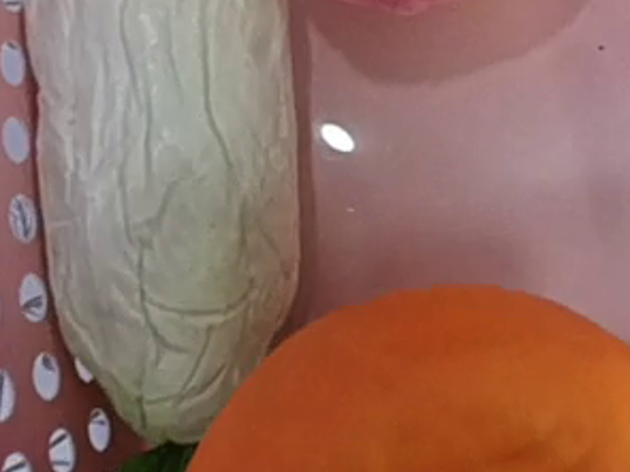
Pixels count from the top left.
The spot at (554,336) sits 81 millimeters from the camera.
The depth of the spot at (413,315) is 86 millimeters.
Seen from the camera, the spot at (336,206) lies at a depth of 157 millimeters.
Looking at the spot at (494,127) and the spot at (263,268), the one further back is the spot at (494,127).
